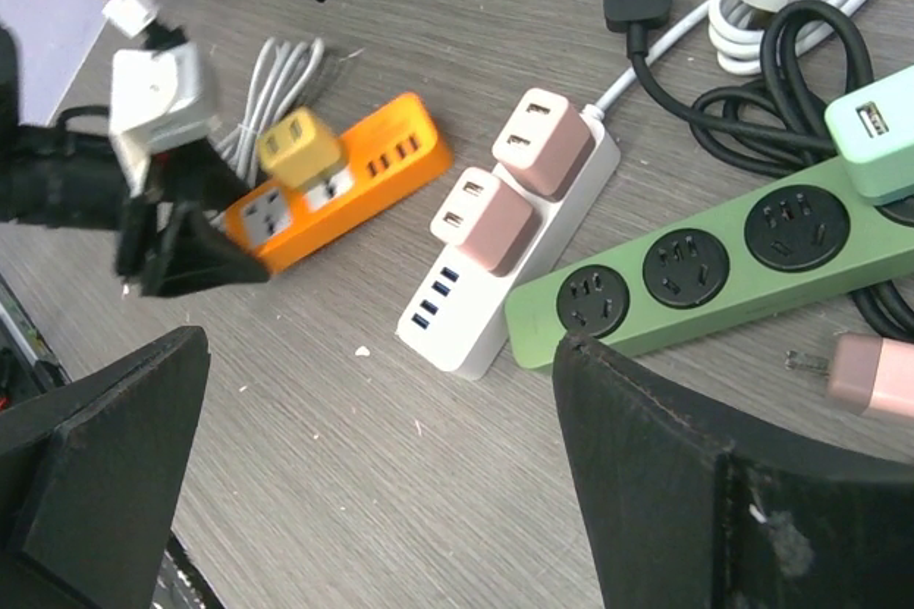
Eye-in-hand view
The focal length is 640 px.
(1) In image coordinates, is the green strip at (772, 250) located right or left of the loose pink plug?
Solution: left
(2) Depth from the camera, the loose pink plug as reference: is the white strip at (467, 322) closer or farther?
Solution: farther
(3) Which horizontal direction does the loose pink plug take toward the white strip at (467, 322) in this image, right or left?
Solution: left
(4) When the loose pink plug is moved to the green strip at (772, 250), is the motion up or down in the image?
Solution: up
